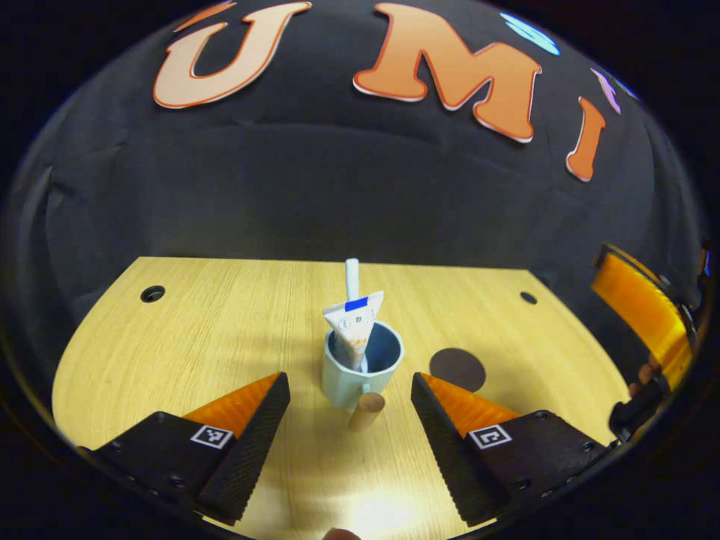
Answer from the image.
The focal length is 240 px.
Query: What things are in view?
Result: I can see a light blue cup holding a white stick-like item and a small packet, a dark round coaster, a wooden table, gripper jaws and letters on a black backdrop.
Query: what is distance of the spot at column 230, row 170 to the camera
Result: 14.0 inches
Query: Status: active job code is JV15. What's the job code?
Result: The active job code is JV15.
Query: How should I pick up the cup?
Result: Gently, keeping it upright.
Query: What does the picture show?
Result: A gripper's two jaws are open around a light blue cup on a wooden table, with a black backdrop bearing large letters behind it.
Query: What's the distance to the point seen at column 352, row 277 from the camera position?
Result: 9.2 inches
